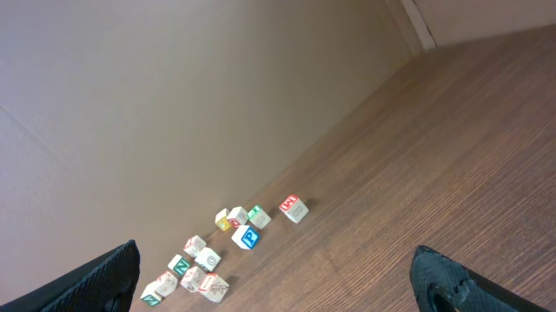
the blue-lettered cube at (246, 237) camera range - 48.9 cm
the blue-lettered cube at (246, 237) width, estimated - 4.1 cm
